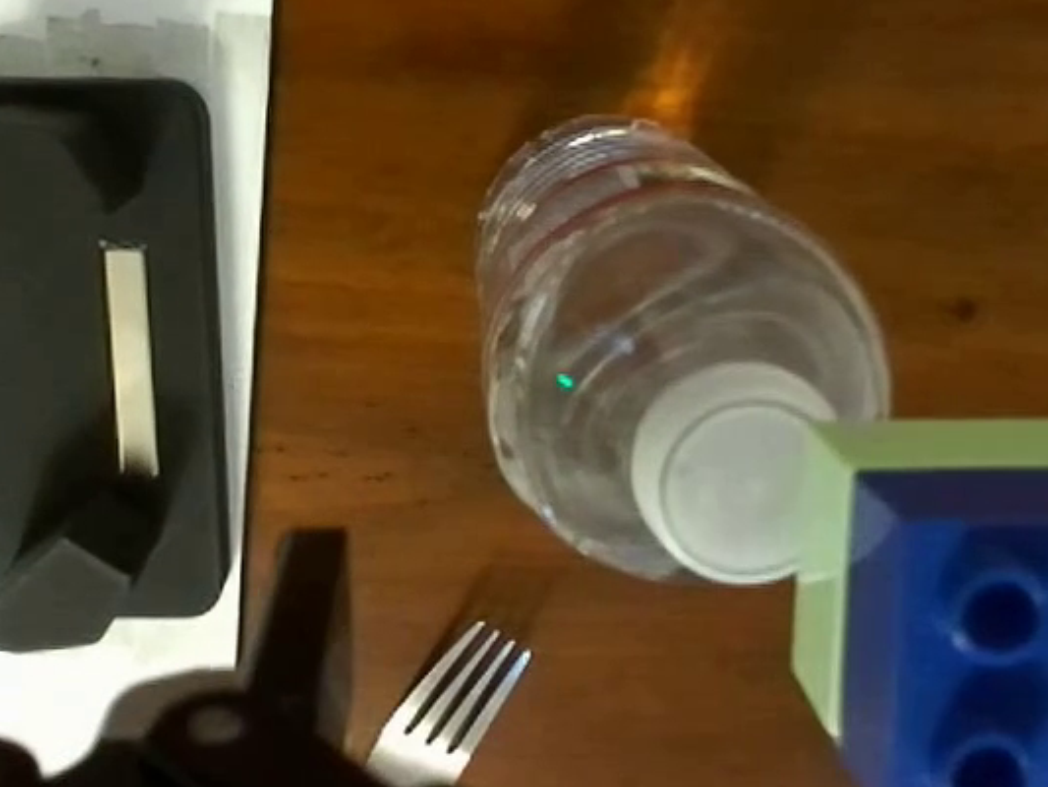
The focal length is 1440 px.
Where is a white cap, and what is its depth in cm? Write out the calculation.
Location: (720, 429)
Edge pixels: (697, 572), (750, 362)
Apparent span = sqrt((750 - 697)**2 + (572 - 362)**2) = 217 px
True span ~ 2.8 cm
Distance = focal length * true span / apparent span = 1440 * 2.8 / 217 = 18.6 cm
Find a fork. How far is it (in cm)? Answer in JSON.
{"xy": [449, 709], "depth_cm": 41.1}
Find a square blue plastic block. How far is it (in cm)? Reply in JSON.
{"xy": [1043, 581], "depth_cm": 13.0}
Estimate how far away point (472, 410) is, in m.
0.386
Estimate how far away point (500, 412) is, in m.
0.232
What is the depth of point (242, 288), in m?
0.370
